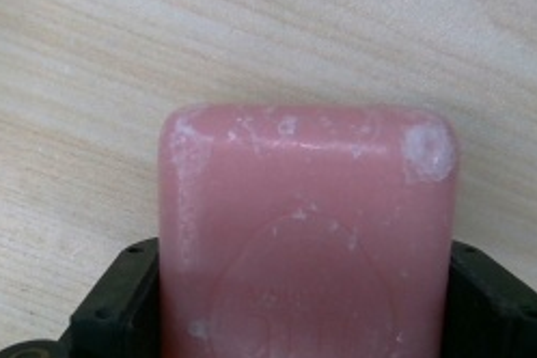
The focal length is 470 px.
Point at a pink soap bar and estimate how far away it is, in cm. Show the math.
Location: (305, 199)
Edge pixels: (162, 303), (443, 303)
Apparent span = 443 - 162 = 281 px
True span ~ 4.6 cm
Distance from the camera = focal length * true span / apparent span = 470 * 4.6 / 281 = 7.7 cm
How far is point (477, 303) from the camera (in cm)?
7.5
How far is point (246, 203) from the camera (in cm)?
7.1
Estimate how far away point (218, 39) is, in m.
0.110
